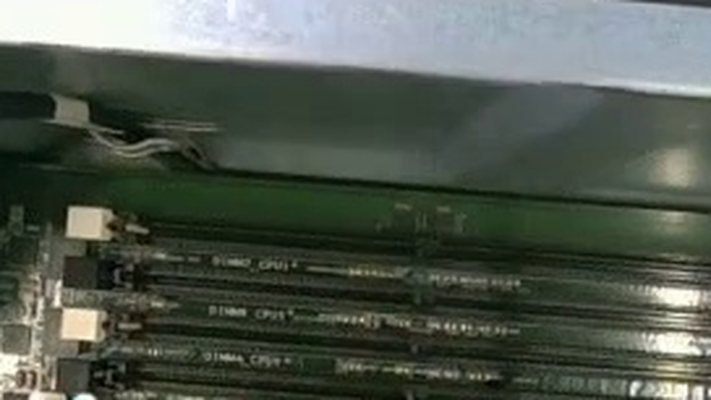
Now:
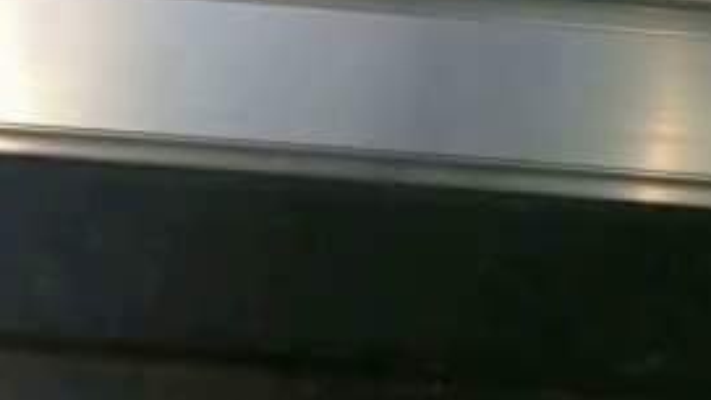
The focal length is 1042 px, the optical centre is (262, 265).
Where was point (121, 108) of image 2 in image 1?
out of view
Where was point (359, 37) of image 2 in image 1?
out of view
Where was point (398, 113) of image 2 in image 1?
out of view
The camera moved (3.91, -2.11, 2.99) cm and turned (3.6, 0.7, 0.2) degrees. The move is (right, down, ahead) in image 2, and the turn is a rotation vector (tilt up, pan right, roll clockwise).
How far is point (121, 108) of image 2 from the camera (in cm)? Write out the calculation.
Same point in image 1: out of view, so can't triangulate
Estimated depth ≈ 22.5 cm
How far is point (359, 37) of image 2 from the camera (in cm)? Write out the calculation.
Same point in image 1: out of view, so can't triangulate
Estimated depth ≈ 22.8 cm
